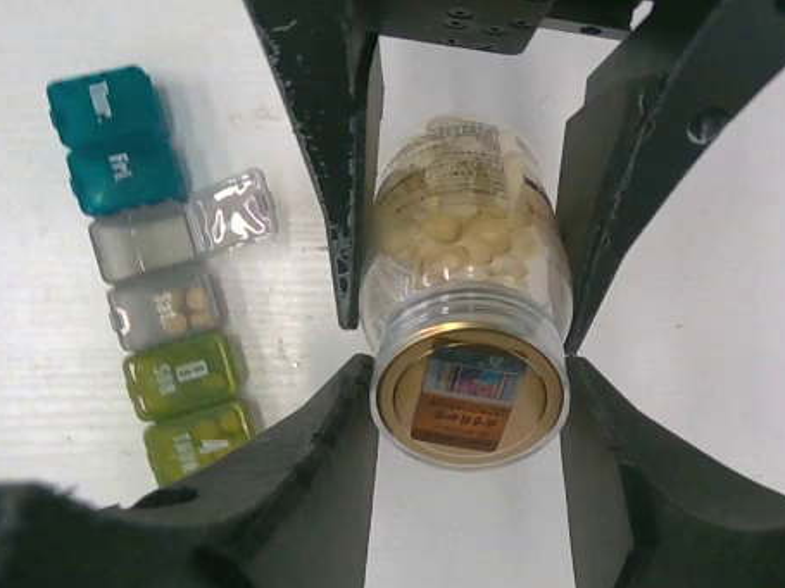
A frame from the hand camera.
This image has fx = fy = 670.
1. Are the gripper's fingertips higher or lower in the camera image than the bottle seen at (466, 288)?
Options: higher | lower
lower
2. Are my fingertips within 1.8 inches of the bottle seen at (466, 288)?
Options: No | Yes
Yes
